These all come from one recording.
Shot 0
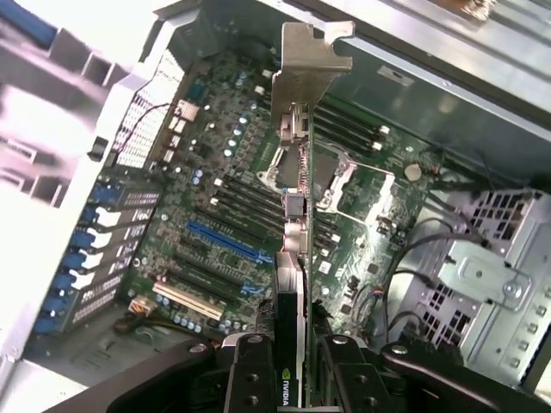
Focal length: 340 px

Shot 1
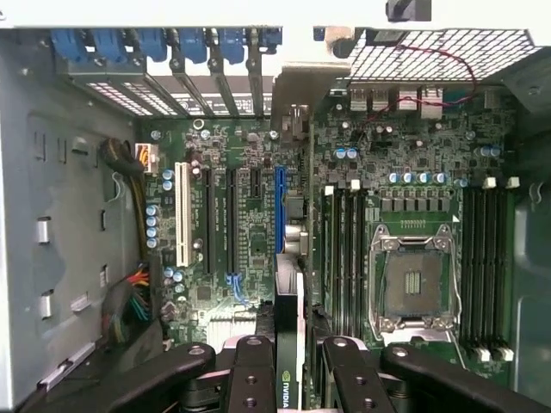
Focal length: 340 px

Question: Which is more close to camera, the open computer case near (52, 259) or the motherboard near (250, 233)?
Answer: the open computer case

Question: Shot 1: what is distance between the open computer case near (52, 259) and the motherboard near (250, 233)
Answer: around 6.0 in

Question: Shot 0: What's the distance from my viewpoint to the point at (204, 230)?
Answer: around 15.6 in

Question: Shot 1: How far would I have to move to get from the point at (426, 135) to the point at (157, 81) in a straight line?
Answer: around 8.7 in

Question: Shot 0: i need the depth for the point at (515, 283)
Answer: around 12.7 in

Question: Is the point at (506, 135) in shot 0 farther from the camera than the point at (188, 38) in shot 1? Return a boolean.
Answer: true

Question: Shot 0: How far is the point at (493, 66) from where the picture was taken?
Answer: around 16.6 in

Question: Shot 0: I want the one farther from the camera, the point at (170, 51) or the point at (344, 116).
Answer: the point at (344, 116)

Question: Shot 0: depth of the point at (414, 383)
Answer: around 3.6 in

